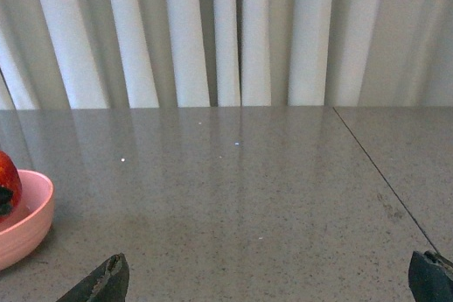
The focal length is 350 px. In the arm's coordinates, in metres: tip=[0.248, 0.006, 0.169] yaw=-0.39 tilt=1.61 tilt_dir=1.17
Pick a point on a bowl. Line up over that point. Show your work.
Bowl: pixel (3, 239)
Spot straight below the gripper: below the picture
Gap right in the picture ≈ -0.202 m
Gap up in the picture ≈ 0.157 m
Picture right, in the arm's axes = (cos(yaw), sin(yaw)) = (cos(-0.39), sin(-0.39)) = (0.925, -0.380)
Picture up, in the arm's axes = (-sin(yaw), cos(yaw)) = (0.380, 0.925)
Move = gap right · picture right + gap up · picture up = -0.202 · (0.925, -0.380) + 0.157 · (0.380, 0.925) = (-0.127, 0.222) m
Target = tip + move = (0.248, 0.006) + (-0.127, 0.222) = (0.121, 0.228) m
Length of the move = √((-0.127)² + 0.222²) = 0.256 m
Lined up already (within 0.02 m)? 0.256 ≥ 0.02, so no
